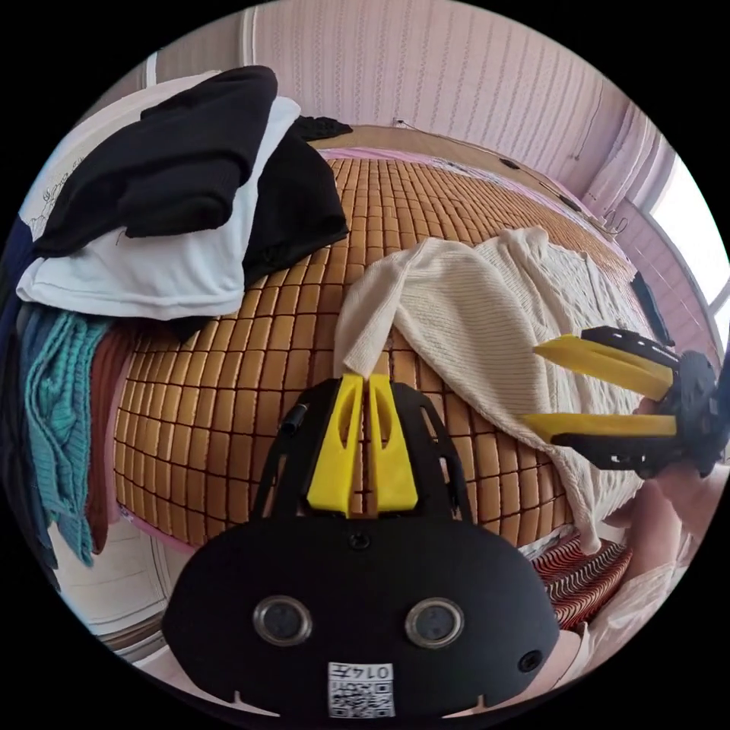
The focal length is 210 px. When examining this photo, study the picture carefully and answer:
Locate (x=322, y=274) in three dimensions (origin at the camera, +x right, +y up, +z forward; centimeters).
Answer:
(-4.7, 10.0, 20.0)

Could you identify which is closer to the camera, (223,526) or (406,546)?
(406,546)

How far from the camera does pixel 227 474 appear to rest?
12.9 centimetres

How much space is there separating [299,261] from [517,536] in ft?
1.114

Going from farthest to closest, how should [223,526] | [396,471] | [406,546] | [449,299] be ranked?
[449,299], [223,526], [396,471], [406,546]

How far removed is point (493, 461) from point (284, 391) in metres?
0.174

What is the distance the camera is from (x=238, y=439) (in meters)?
0.139

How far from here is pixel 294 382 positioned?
15.8 centimetres

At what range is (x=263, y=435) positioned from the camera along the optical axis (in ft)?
0.465

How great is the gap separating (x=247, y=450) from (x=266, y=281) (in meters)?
0.168

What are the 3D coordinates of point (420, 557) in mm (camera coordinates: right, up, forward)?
(13, -46, 41)

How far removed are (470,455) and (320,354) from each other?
0.143m

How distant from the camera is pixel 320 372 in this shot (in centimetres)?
16.3

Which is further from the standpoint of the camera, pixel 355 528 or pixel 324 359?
pixel 324 359

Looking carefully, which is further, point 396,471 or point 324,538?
point 396,471

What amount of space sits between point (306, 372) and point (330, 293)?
0.264ft

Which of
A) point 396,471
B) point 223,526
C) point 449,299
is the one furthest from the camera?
point 449,299

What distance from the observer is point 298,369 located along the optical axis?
16.3 cm

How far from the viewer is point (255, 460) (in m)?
0.135

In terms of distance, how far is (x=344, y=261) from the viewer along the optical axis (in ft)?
0.684

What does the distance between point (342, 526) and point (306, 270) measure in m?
0.221

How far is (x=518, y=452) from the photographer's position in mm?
151

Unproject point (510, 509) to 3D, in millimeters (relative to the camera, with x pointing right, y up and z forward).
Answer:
(117, -112, 133)
